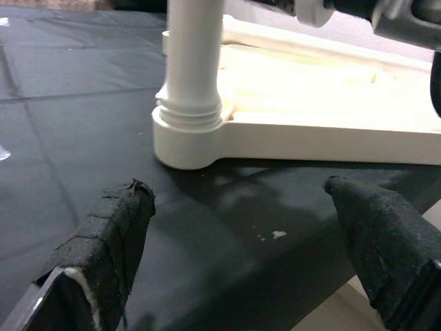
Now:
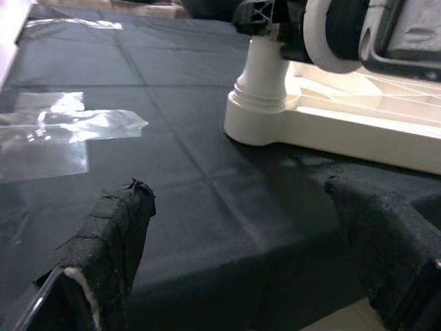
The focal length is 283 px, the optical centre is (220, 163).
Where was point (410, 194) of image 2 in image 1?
hidden
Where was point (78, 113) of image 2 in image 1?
out of view
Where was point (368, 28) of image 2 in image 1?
moved
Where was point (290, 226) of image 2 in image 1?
[193, 276]
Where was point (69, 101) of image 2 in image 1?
out of view
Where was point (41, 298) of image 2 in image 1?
on the gripper
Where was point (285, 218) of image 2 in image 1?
[187, 265]
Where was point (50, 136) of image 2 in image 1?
out of view
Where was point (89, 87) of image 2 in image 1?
out of view
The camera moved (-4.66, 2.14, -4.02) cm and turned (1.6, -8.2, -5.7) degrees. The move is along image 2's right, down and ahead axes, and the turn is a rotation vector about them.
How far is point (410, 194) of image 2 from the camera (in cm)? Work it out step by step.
Match in image 1: hidden, so can't triangulate
Depth by eye ≈ 23.5 cm
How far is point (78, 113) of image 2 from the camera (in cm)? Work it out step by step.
Match in image 1: out of view, so can't triangulate
Depth by eye ≈ 27.4 cm
